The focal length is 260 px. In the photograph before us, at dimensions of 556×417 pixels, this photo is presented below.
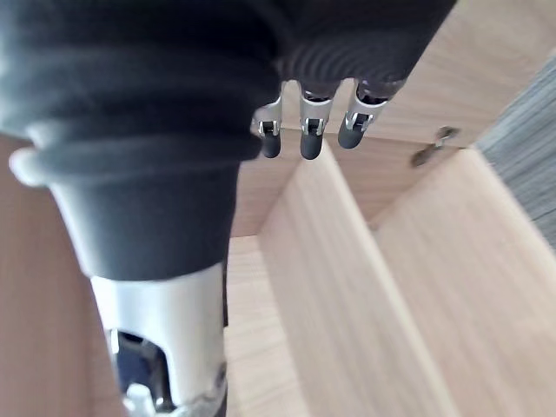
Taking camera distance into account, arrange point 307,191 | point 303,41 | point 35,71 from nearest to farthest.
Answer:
point 35,71
point 303,41
point 307,191

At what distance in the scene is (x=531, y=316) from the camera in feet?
1.599

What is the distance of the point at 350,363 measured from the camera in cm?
38.8

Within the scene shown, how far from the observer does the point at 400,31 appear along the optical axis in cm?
6.6

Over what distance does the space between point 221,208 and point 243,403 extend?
1.814 ft

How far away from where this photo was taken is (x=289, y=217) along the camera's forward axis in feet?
1.656

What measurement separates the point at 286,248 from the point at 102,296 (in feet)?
1.560

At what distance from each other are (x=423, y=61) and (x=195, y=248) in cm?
49.3

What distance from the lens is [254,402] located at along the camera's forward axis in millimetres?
499

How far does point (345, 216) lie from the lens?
0.368m

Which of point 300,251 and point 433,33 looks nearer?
point 433,33

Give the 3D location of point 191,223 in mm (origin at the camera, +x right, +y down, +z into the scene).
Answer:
(-18, 1, 59)

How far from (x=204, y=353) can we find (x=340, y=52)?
0.086 m

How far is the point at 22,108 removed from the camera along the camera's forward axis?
0.047 metres

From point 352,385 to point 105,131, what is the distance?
1.499 feet

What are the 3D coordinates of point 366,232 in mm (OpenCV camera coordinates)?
(129, 18, 351)

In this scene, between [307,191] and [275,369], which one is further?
[275,369]

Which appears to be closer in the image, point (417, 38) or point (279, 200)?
point (417, 38)

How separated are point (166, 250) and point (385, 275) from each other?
32.7cm

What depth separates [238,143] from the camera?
0.203ft

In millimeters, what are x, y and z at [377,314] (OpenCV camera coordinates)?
(137, 121, 334)

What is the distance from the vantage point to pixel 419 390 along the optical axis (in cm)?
29.3

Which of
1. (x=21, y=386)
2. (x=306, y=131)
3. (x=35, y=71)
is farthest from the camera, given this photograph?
(x=21, y=386)
